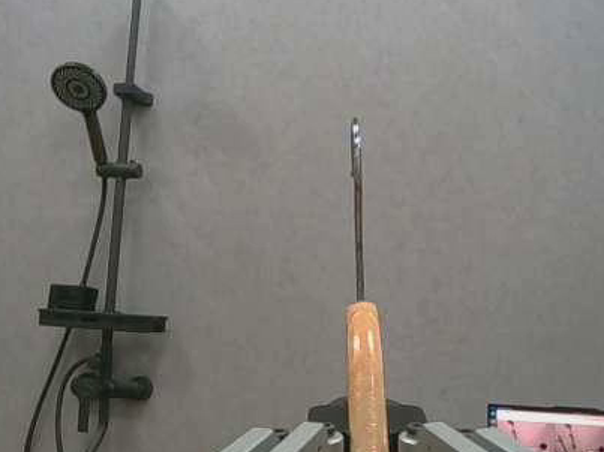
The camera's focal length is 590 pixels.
(1) Distance, the surface at column 243, row 198 to the surface at column 75, row 415? Round it.
Solution: It's about 0.7 meters.
(2) Distance, the surface at column 309, row 276 to the surface at column 453, row 382? Round it.
Solution: It's about 0.4 meters.
(3) Distance, the surface at column 81, row 208 to the surface at column 522, row 145? Round it.
Solution: It's about 1.1 meters.
(4) For this image, determine the depth of the surface at column 309, row 276. Round it.
Solution: About 1.4 meters from the camera.
(5) What's the distance from my viewpoint to the surface at column 502, row 81? Round it.
Solution: Approximately 1.4 meters.
(6) whats closer to the camera the surface at column 453, row 382 or the surface at column 81, row 208
Solution: The surface at column 453, row 382 is closest.
(7) What distance is the surface at column 75, row 415 from the camera at? Round it.
Solution: I'd estimate 1.4 meters.
(8) Judge whether the surface at column 243, row 198 lies more than 3 meters away from the camera. Write 1 for yes and 0 for no.
Solution: 0
